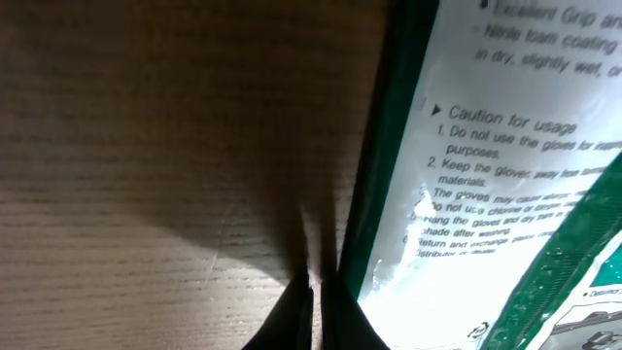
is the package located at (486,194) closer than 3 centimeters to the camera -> No.
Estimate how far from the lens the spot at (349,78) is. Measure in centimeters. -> About 6 centimeters.
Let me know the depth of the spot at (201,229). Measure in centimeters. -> About 8 centimeters.
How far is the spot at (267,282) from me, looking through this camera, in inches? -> About 4 inches.
